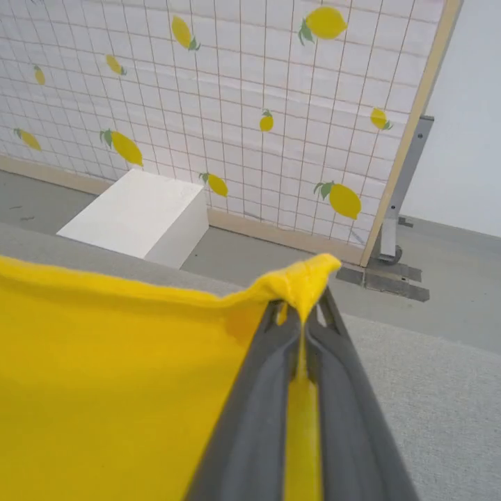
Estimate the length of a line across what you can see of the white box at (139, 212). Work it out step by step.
Physical size: about 28.3 cm
Edge pixels: (94, 200), (204, 231)
Size in pixels = sqrt((204 - 94)^2 + (231 - 200)^2) = 114 px
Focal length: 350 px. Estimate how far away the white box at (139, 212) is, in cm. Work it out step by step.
Depth = focal length * physical size / size in pixels = 350 * 28.3 / 114 = 86.9 cm
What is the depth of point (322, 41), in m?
0.611
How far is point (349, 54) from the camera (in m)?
0.613
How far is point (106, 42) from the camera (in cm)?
71.8
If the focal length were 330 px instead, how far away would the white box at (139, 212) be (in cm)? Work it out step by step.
Depth = focal length * physical size / size in pixels = 330 * 28.3 / 114 = 81.9 cm
